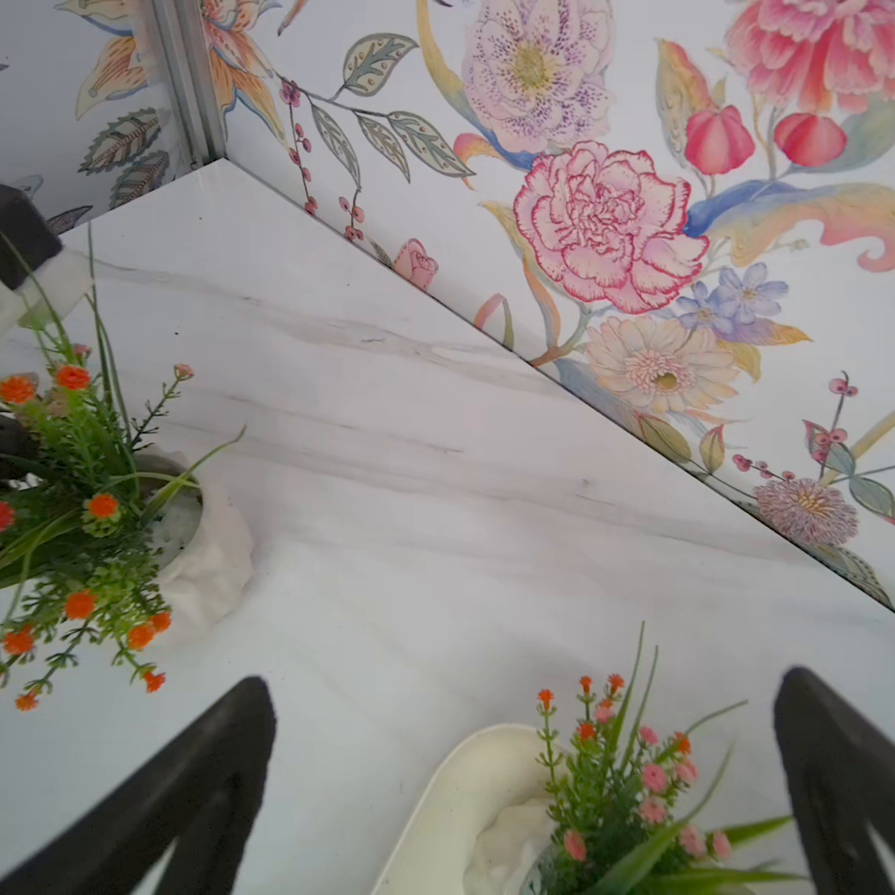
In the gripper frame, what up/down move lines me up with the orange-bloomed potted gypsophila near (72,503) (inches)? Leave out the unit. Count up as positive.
-1.3
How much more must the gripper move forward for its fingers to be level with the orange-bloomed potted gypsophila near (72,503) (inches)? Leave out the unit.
4.3
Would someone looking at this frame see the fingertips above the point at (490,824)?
yes
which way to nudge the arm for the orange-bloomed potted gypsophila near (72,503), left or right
left
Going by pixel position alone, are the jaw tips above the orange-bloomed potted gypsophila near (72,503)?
no
